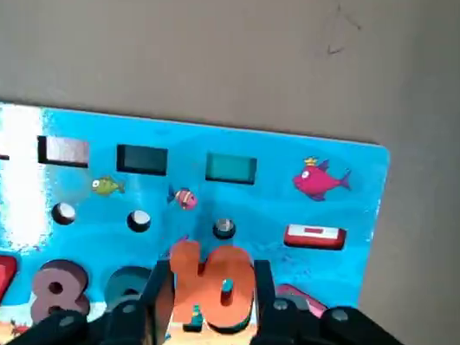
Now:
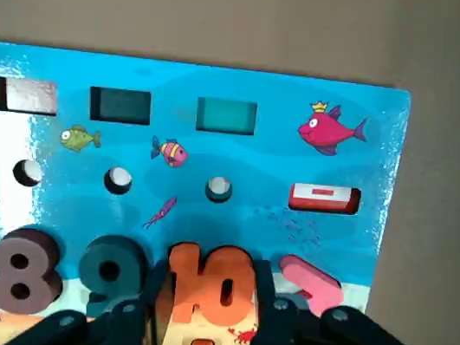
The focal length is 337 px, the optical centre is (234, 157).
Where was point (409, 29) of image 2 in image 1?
[388, 95]
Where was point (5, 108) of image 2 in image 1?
[46, 161]
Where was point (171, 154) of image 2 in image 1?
[184, 200]
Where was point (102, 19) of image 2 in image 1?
[127, 89]
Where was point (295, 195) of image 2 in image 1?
[290, 233]
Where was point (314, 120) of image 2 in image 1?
[306, 172]
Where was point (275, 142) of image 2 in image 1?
[273, 190]
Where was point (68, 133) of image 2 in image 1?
[97, 182]
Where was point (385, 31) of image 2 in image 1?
[368, 97]
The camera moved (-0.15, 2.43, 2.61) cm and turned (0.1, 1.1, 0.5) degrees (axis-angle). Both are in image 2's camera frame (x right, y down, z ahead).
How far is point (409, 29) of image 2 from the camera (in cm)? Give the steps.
Match in image 1: (388, 95)
Lens distortion: small
With the camera's turn undone = (388, 95) rotated by (-0.1, -1.1, -0.5) degrees = (380, 95)
Disparity in y = 95 − 29 = 66 px
Pixels from centre = 95 − 157 = -62 px
Depth = (focal length × move down − pixels from centre × move ahead) ÷ disparity = (337 × 2.43 − (-62) × 2.61) ÷ 66 = (818.91 − (-161.82)) ÷ 66 = 980.73 ÷ 66 = 14.9 cm
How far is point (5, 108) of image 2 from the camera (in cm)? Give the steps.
Match in image 1: (46, 161)
Lens distortion: small
With the camera's turn undone = (46, 161) rotated by (-0.1, -1.1, -0.5) degrees = (37, 163)
Disparity in y = 163 − 108 = 55 px
Pixels from centre = 163 − 157 = 6 px
Depth = (focal length × move down − pixels from centre × move ahead) ÷ disparity = (337 × 2.43 − 6 × 2.61) ÷ 55 = (818.91 − 15.66) ÷ 55 = 803.25 ÷ 55 = 14.6 cm
